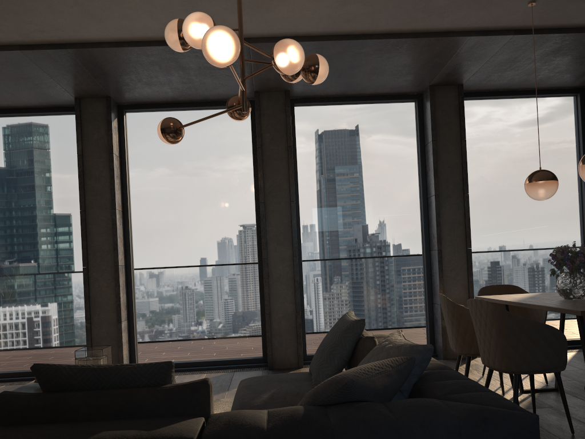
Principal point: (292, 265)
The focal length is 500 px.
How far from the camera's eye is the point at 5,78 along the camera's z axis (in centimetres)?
475

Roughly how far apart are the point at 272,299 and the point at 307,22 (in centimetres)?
273

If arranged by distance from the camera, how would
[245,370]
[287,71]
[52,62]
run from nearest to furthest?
[287,71] < [52,62] < [245,370]

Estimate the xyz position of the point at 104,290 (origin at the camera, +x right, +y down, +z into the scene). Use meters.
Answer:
(-2.01, 0.27, 5.40)

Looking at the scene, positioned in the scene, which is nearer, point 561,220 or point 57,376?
point 57,376

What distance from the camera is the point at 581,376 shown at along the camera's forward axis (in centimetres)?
447

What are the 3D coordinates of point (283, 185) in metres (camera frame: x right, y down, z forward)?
(-0.10, -0.87, 5.48)

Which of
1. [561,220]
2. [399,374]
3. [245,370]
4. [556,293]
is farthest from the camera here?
[561,220]

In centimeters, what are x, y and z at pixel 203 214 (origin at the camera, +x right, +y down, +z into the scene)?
(-101, -58, 571)

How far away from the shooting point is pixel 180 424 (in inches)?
67.6

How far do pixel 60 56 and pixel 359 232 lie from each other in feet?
11.3

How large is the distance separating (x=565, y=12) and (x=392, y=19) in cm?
142

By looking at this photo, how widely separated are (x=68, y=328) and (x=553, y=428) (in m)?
4.83

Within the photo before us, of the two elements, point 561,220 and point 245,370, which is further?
point 561,220

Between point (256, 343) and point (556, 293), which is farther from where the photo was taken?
point (256, 343)

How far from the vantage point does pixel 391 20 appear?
13.4 ft

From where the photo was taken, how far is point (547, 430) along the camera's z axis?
3143 millimetres

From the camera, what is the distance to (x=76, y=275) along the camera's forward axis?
565cm

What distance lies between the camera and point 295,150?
5.72 metres

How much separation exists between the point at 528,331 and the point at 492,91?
12.6 ft

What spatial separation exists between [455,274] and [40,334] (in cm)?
465

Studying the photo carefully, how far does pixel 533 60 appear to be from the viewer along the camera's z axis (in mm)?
4963

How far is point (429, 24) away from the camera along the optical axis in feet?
13.8
